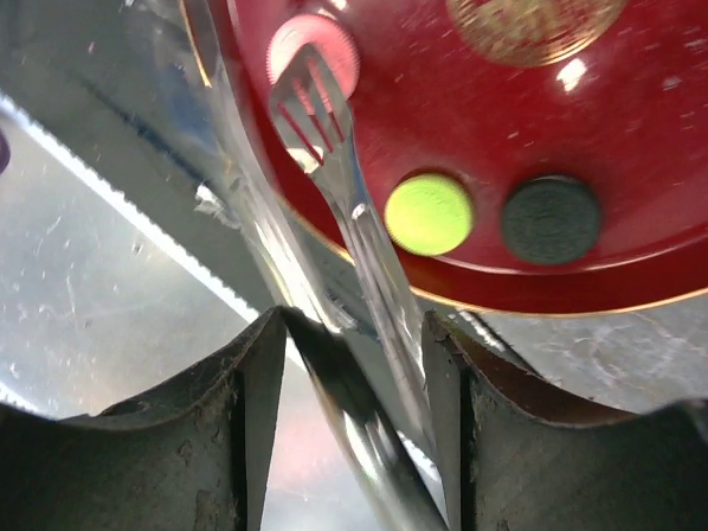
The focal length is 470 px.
Question: What's the straight distance from the spot at pixel (x=399, y=176) over to the spot at pixel (x=416, y=274)? In m, please.
Answer: Estimated: 0.053m.

Question: Compute the depth of the spot at pixel (x=475, y=190) in camera coordinates. In m, please.
Answer: About 0.232m from the camera.

Question: Tell me: the spot at pixel (x=416, y=274) or the spot at pixel (x=686, y=418), which is nearer the camera?
Answer: The spot at pixel (x=686, y=418).

